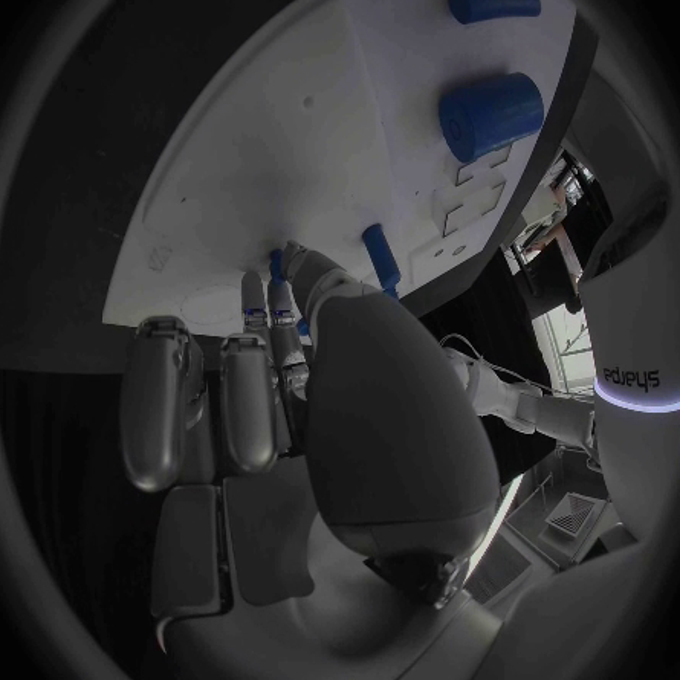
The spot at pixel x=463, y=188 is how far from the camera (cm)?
Approximately 13.0 centimetres
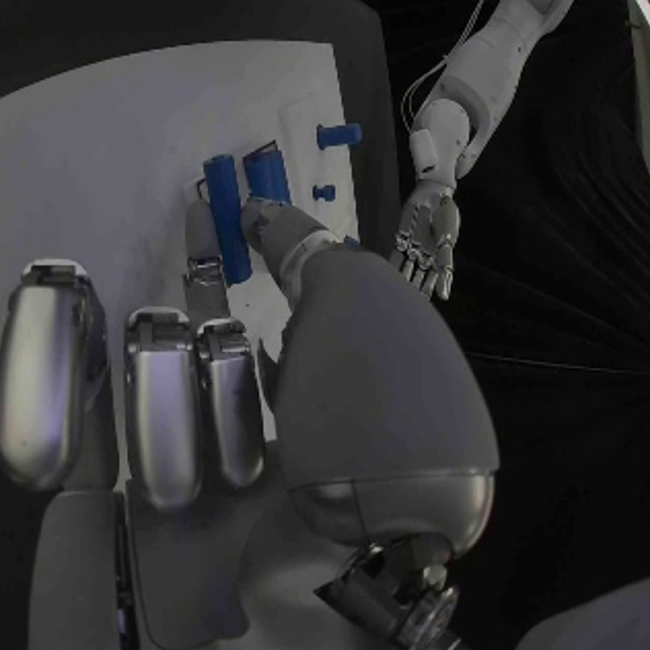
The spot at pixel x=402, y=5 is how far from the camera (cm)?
Approximately 88.1 centimetres
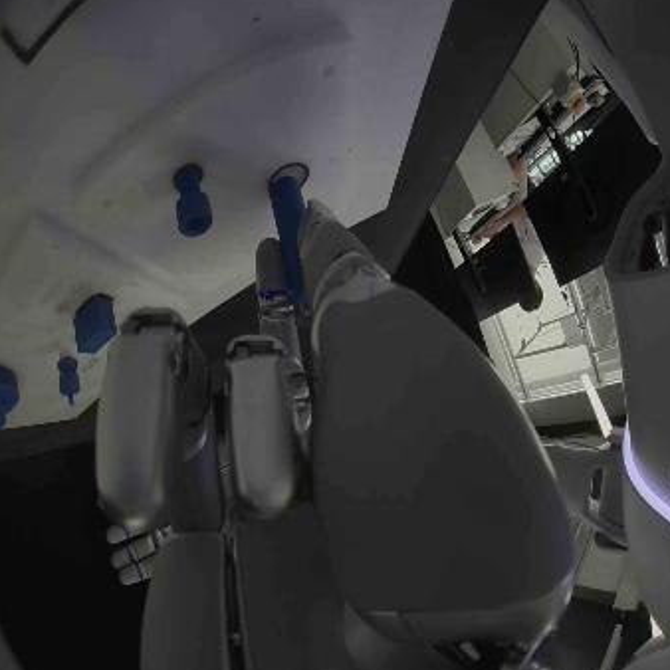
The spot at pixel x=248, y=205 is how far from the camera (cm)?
Approximately 13.0 centimetres
